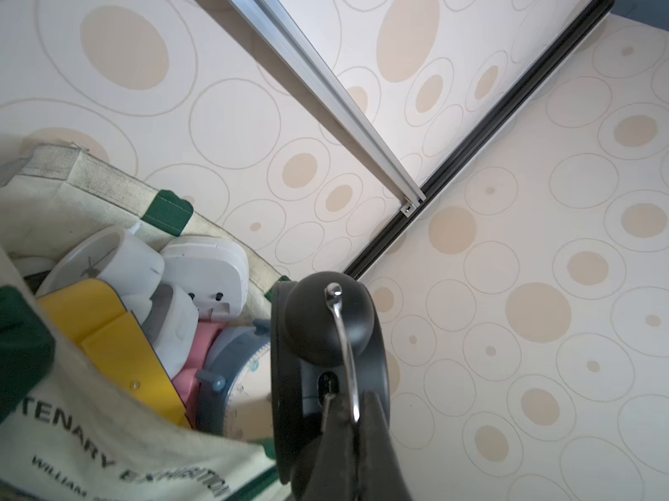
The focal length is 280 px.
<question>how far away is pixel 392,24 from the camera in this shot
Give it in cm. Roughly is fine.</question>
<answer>35 centimetres.</answer>
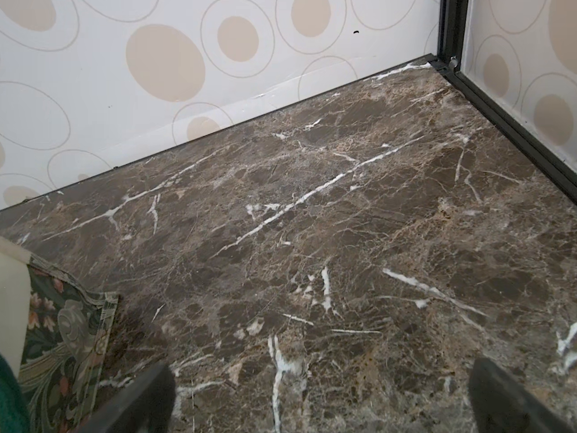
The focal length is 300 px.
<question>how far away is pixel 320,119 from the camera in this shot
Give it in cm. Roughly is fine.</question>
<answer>43 centimetres.</answer>
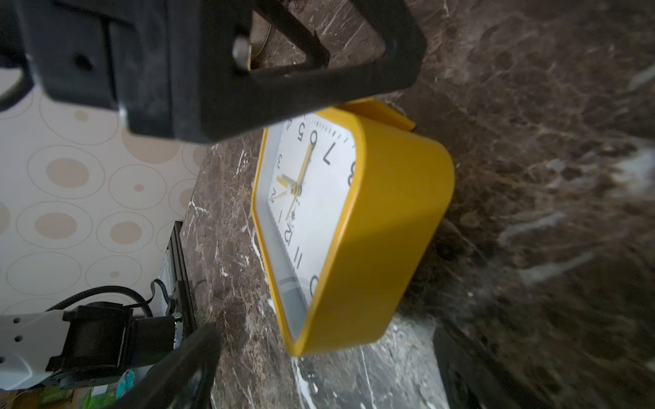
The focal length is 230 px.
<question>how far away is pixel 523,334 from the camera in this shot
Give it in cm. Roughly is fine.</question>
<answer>9 centimetres.</answer>
